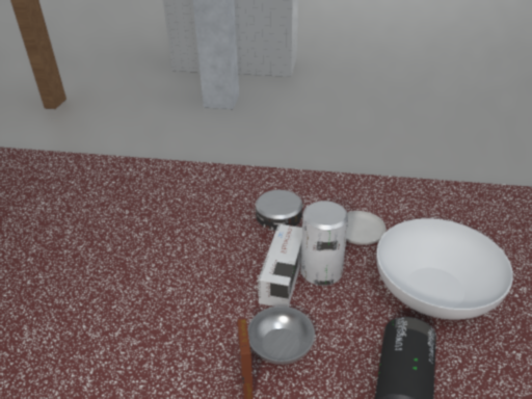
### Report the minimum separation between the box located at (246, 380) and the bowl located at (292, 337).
0.008 meters

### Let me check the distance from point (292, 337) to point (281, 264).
0.107 meters

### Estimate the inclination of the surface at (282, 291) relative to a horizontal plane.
90 deg

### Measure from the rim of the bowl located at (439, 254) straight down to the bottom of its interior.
0.059 meters

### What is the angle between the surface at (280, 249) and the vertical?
90 deg

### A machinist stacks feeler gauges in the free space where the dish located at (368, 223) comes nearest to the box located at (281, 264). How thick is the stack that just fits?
0.069 meters

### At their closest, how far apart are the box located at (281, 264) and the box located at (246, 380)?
0.105 meters

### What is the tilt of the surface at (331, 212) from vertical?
90 deg

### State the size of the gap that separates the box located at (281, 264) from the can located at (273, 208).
0.039 meters

